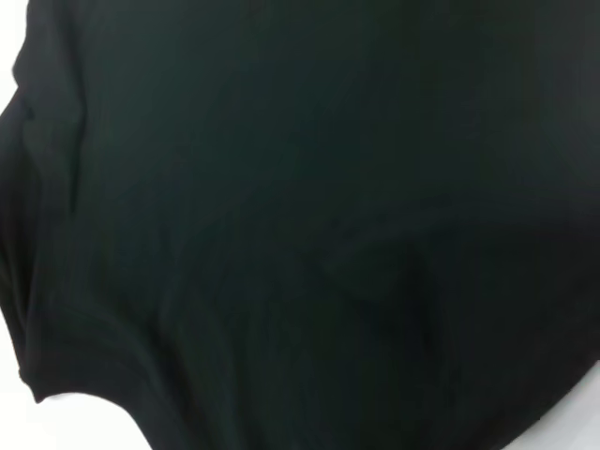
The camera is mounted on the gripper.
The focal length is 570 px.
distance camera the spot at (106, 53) That's 16.6 inches.
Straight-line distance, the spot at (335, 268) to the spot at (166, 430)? Straight line: 5.3 inches.
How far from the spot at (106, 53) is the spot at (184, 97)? 4.4 inches or so.
